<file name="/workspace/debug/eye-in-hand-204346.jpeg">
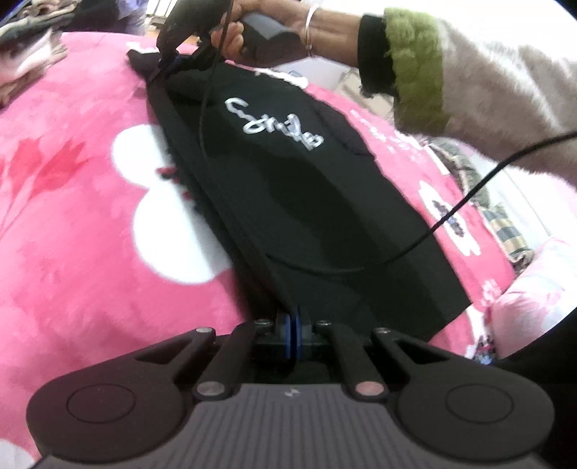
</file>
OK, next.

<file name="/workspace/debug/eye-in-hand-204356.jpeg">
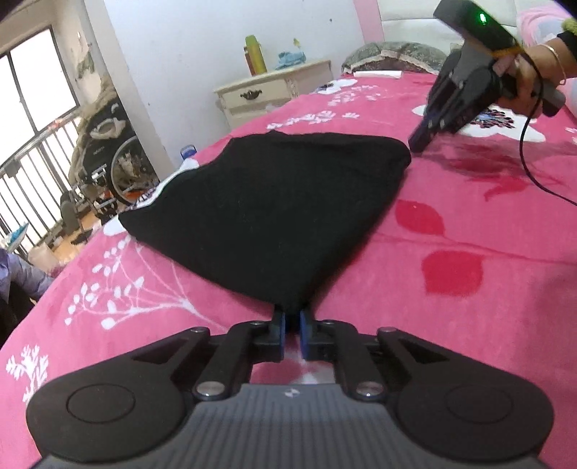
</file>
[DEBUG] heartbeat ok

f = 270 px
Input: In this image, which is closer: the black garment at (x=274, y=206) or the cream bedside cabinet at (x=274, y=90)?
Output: the black garment
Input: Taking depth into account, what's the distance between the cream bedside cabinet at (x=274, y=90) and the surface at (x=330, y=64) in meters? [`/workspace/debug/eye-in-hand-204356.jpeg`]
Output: roughly 0.381 m
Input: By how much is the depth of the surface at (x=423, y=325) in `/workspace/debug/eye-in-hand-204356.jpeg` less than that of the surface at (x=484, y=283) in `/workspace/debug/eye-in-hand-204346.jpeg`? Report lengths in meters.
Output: 0.310 m
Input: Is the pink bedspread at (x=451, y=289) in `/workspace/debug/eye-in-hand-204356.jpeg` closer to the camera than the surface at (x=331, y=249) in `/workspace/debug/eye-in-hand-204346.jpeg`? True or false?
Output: true
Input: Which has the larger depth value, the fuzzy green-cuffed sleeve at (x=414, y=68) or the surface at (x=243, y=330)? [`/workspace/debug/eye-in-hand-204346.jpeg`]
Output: the fuzzy green-cuffed sleeve at (x=414, y=68)
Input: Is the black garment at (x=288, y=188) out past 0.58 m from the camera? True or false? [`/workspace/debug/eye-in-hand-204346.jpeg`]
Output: false
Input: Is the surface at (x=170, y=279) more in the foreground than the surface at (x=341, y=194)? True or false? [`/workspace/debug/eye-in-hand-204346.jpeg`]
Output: true
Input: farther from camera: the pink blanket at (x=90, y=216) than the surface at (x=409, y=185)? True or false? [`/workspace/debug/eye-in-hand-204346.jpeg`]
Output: false
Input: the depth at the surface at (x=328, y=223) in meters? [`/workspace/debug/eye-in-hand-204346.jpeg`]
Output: roughly 0.282 m
